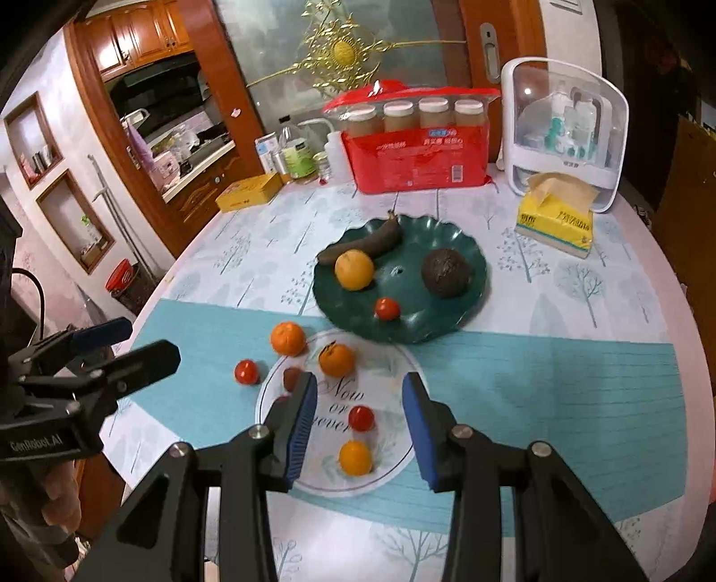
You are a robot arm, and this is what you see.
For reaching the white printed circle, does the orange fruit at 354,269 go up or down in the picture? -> down
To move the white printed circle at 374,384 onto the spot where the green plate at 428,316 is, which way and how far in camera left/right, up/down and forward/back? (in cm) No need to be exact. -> right: 7, up: 7, forward: 3
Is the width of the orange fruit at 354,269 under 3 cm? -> no
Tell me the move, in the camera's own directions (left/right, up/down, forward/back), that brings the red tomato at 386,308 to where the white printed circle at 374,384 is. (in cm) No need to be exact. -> left: 2, down: 8, back: 3
